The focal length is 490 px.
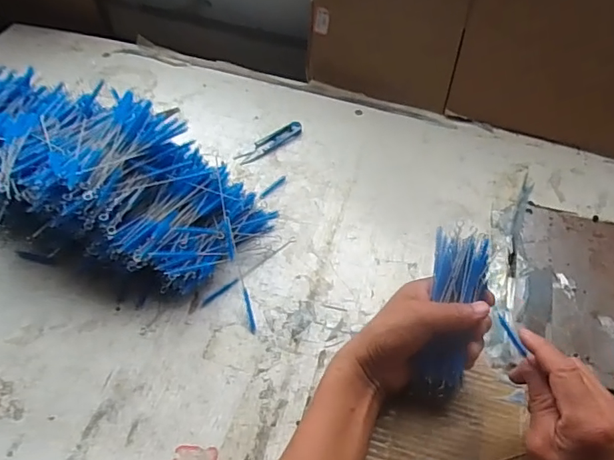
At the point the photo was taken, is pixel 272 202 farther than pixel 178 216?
Yes

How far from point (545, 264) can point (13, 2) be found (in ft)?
4.314

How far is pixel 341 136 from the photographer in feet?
2.302

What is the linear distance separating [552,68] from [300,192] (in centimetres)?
41.2

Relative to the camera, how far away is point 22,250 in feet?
1.832

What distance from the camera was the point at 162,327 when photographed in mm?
502

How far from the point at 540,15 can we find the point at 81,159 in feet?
1.991

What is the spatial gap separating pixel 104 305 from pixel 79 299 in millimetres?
28

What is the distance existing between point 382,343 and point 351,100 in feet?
1.462

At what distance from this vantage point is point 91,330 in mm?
499

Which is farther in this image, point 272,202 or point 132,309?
point 272,202

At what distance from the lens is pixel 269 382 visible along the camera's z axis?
1.527 feet

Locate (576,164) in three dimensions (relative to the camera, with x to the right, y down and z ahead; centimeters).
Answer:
(38.5, -9.2, 67.5)

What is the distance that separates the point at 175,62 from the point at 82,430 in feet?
1.835

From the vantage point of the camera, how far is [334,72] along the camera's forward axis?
2.551 feet

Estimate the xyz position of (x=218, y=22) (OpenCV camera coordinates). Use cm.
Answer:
(-15.1, -36.2, 91.2)

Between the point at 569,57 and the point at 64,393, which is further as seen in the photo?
the point at 569,57

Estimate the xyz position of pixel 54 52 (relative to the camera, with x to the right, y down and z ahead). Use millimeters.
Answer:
(-382, -268, 816)

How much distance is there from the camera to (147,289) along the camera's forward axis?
517 mm

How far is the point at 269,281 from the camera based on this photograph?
0.540m

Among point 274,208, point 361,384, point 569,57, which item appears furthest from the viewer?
point 569,57

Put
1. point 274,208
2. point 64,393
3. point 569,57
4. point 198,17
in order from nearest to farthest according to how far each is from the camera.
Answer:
point 64,393
point 274,208
point 569,57
point 198,17

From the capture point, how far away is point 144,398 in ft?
1.493
